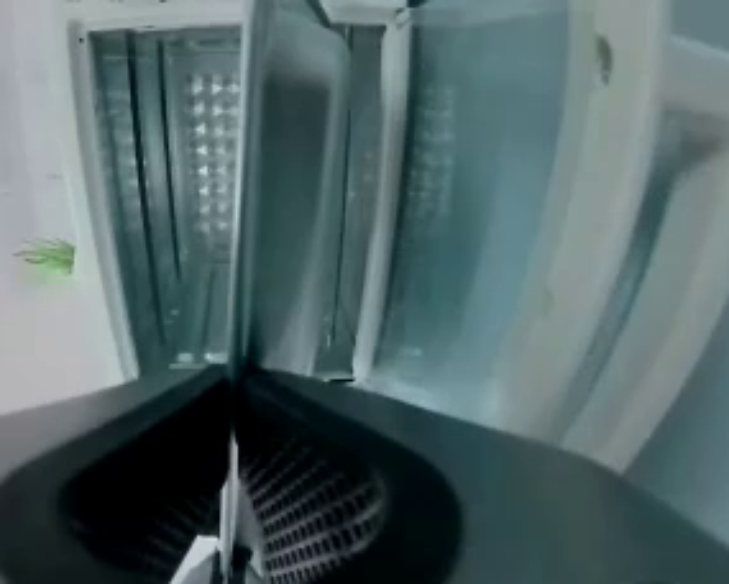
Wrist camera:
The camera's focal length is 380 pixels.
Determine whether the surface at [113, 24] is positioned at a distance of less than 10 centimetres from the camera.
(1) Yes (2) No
2
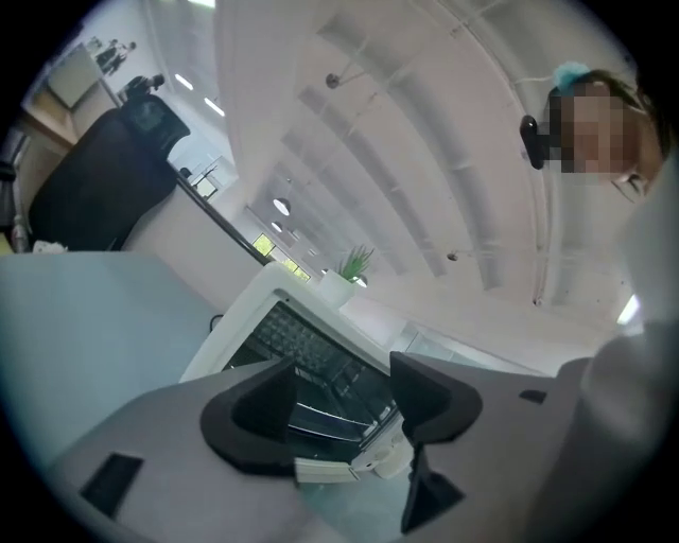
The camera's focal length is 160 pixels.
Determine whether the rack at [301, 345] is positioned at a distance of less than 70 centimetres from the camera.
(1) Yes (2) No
1
